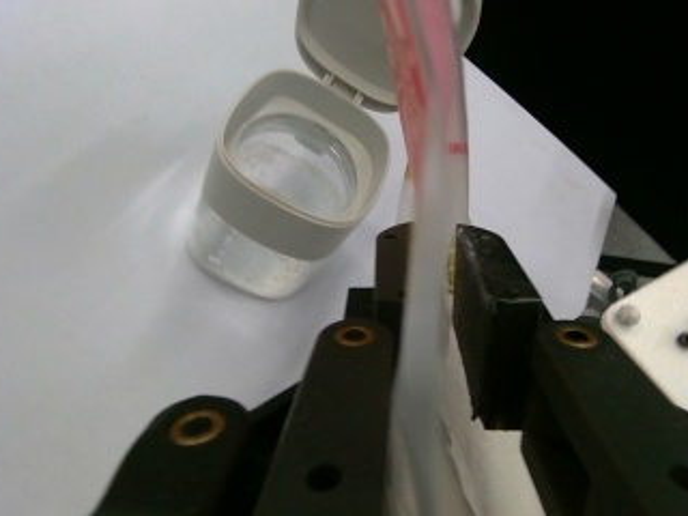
Would you say the surface at x=22, y=231 sits under 110 mm away from the camera?
No.
Measure how far the surface at x=545, y=155 and the surface at x=22, y=231 are from each other. [millimetres]
Approx. 423 mm.
Report the point-to-point distance between the surface at x=82, y=99 and the surface at x=340, y=299. [millimetres]
Approx. 195 mm.
How far does the surface at x=72, y=370 lie from the point of view of this shot in millimetres?
Approx. 235 mm.
closest to cam between the surface at x=579, y=388 and the surface at x=82, y=99?
The surface at x=579, y=388.
